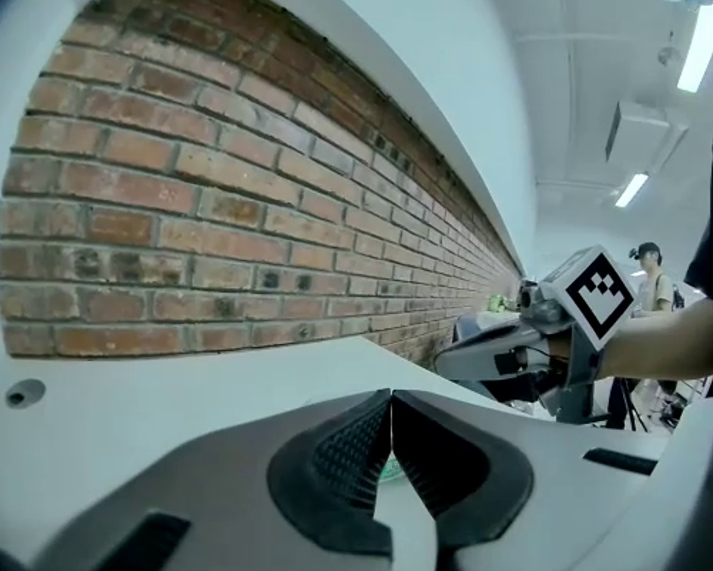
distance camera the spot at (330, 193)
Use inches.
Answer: 19.3 in
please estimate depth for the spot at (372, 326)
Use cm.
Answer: 69.8 cm
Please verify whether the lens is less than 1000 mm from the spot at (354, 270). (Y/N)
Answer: Y
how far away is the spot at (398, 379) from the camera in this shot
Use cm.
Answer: 43.8 cm
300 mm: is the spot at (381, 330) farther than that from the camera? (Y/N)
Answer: Y
